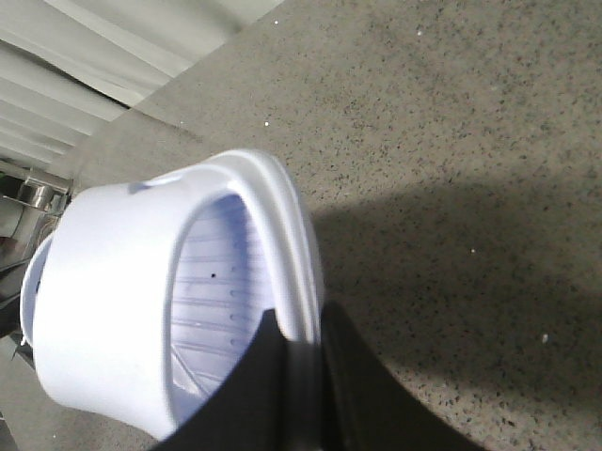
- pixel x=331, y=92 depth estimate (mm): 401
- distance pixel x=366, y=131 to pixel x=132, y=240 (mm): 246
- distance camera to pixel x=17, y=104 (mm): 1037
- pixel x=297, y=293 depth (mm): 102
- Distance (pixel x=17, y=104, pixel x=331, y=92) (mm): 930
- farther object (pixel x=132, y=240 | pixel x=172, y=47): pixel x=172, y=47
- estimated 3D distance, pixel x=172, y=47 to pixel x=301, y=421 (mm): 684
